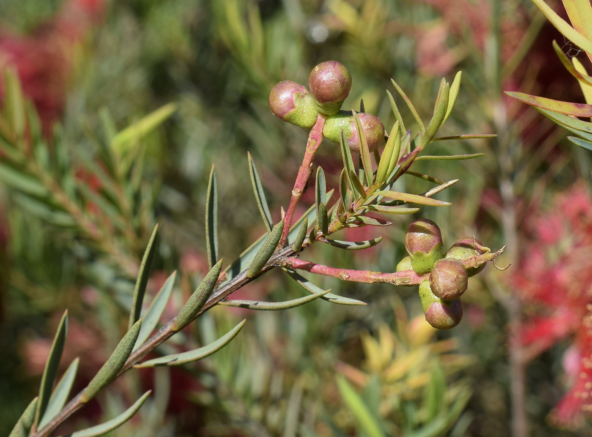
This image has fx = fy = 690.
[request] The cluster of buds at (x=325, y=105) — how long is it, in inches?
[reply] 0.7 inches
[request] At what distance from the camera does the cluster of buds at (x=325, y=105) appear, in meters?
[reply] 0.109 meters
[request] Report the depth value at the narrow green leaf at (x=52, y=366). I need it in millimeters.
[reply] 129 millimeters
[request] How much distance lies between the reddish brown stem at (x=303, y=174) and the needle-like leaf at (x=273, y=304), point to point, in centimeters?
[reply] 2.2 centimeters
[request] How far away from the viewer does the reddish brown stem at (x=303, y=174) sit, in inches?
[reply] 4.4 inches
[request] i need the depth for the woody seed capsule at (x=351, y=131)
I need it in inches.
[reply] 4.3 inches
